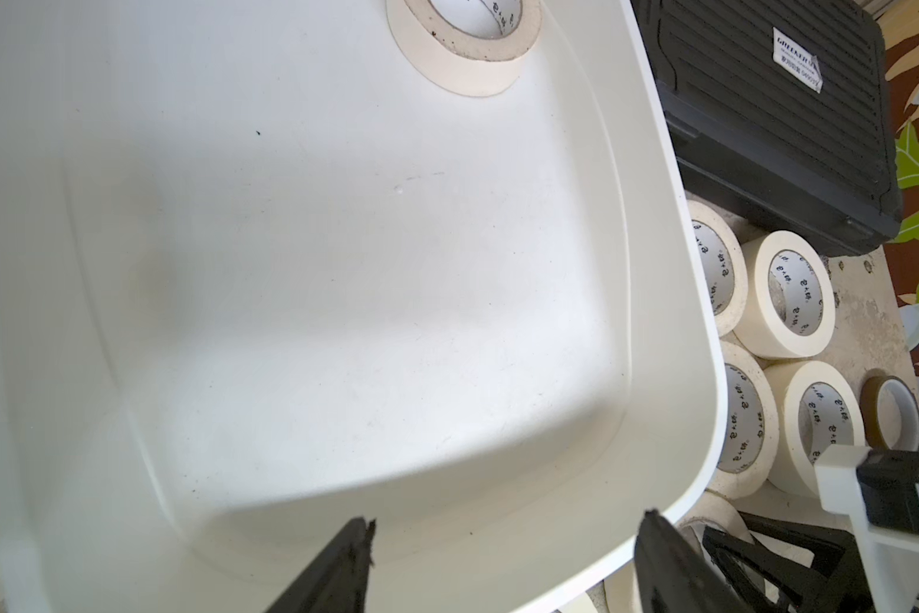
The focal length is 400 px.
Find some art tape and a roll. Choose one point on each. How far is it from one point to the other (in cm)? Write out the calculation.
Art tape: at (719, 250), depth ≈ 36.1 cm
Roll: at (785, 269), depth ≈ 41.9 cm
Difference across the image ≈ 10.1 cm
Depth difference = 41.9 - 36.1 = 5.8 cm
Total distance = sqrt(difference across the image^2 + depth difference^2) = sqrt(10.1^2 + 5.8^2) = 11.6 cm
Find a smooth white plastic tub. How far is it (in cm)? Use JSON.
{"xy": [325, 291], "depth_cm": 25.0}
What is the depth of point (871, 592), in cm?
21.4
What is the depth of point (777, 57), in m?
0.370
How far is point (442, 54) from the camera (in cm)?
28.1
